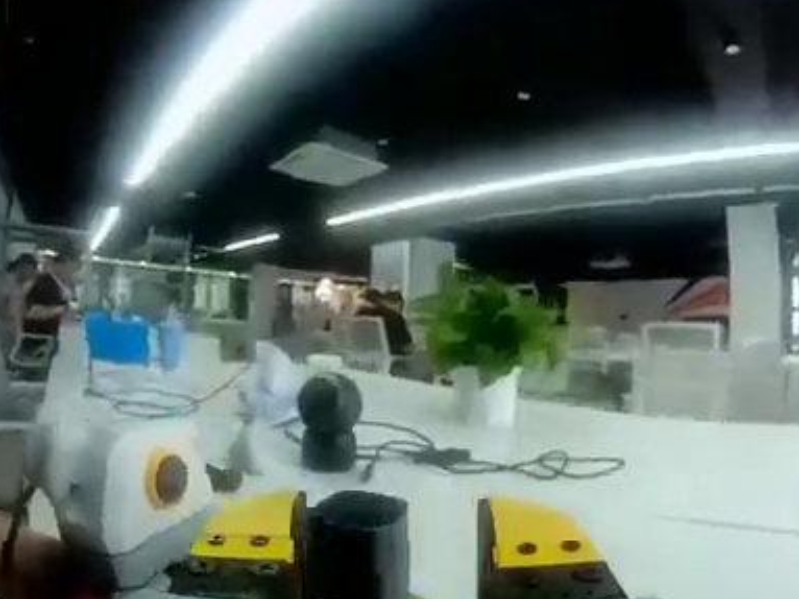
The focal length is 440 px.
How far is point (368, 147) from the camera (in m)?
3.816
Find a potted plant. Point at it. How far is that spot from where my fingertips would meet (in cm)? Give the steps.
Where the fingertips would meet: pixel (447, 466), depth ≈ 12.8 cm
Potted plant: pixel (489, 330), depth ≈ 85.9 cm
Forward = object depth − fingertip depth = 85.9 − 12.8 = 73.1 cm
Right of the fingertips ≈ 14.3 cm
Down from the fingertips ≈ 3.2 cm
Distance = √(forward² + right² + down²) = √(73.1² + 14.3² + 3.2²) = 74.6 cm
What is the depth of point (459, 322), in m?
0.875
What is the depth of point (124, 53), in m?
2.224
